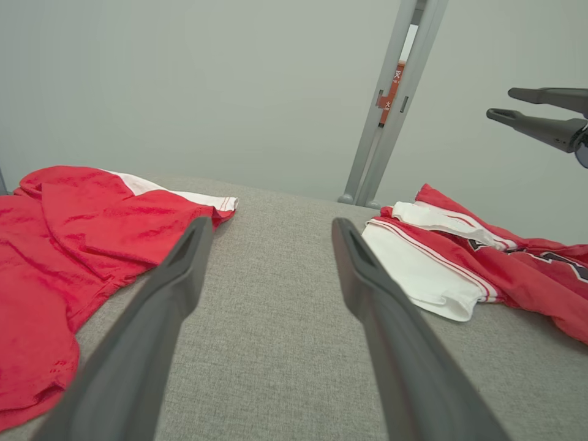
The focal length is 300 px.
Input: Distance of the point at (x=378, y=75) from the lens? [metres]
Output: 0.651 m
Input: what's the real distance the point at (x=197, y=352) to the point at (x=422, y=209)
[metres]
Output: 0.352 m
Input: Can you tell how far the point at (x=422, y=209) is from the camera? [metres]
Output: 0.436 m
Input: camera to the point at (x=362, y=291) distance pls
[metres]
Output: 0.084 m
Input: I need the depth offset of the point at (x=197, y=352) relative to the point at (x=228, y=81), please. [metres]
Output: -0.439 m
